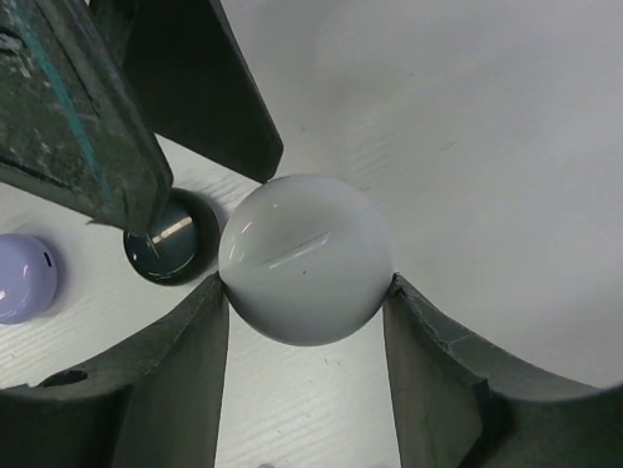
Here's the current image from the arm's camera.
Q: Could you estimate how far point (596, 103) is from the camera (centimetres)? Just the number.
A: 21.5
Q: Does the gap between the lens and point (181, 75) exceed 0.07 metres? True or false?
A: true
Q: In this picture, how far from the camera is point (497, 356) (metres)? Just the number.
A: 0.086
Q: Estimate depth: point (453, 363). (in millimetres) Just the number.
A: 81
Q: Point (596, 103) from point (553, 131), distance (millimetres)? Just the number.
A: 21
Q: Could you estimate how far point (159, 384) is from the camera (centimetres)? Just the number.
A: 7.5
